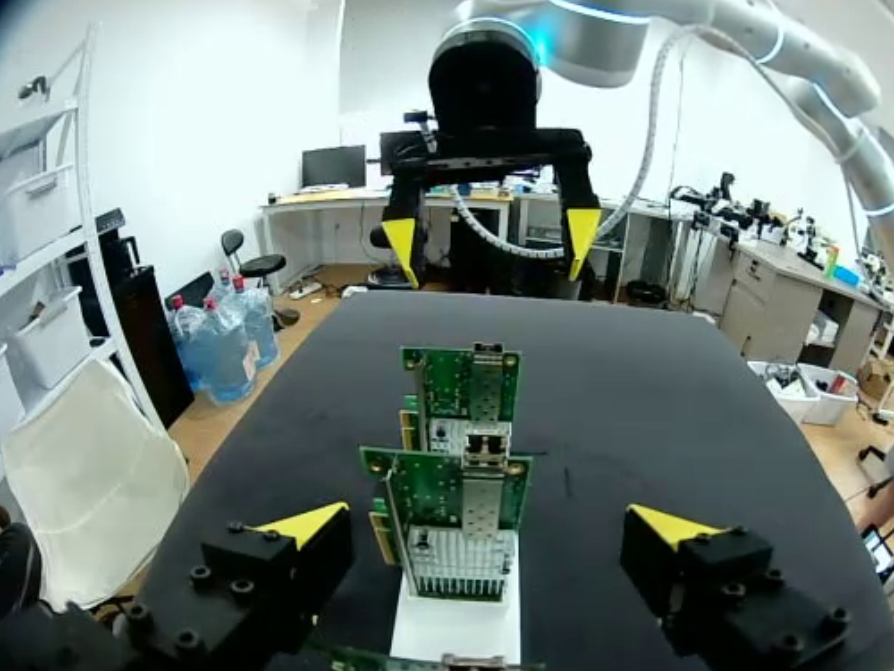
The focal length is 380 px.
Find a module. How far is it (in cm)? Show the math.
Pixel: (446, 516)
Edge pixels: (371, 472), (530, 472)
Size in pixels = 530 - 371 = 159 px
Real size ≈ 6.3 cm
Depth = focal length * real size / size in pixels = 380 * 6.3 / 159 = 15.1 cm
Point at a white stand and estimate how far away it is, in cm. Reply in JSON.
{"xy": [430, 628], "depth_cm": 19.3}
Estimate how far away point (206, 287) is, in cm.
180.5
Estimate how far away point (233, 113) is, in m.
1.59
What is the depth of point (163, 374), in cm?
126.7
